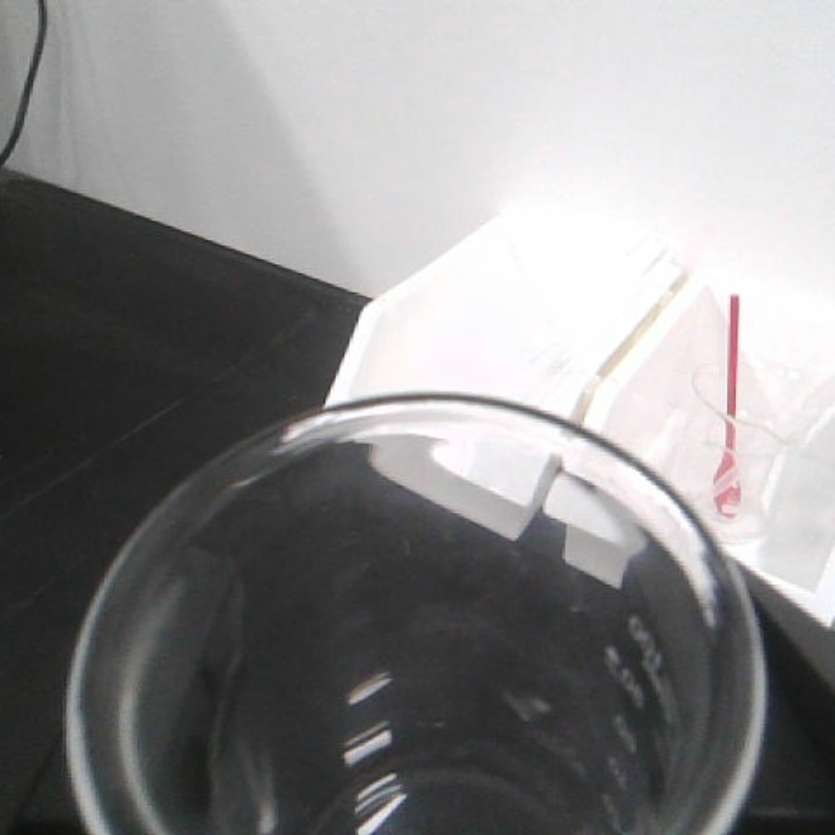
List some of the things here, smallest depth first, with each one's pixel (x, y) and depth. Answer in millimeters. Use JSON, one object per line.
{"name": "red utensil", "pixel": [726, 484], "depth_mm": 592}
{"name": "white plastic bin", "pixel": [531, 307], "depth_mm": 696}

